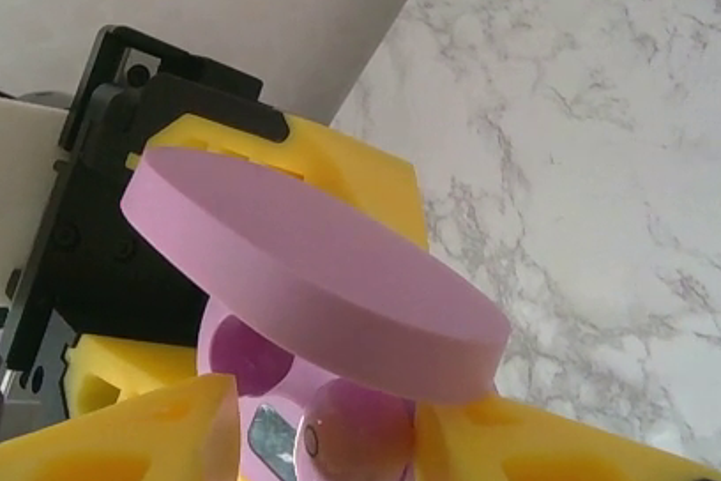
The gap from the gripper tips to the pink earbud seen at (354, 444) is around 0.6 centimeters.
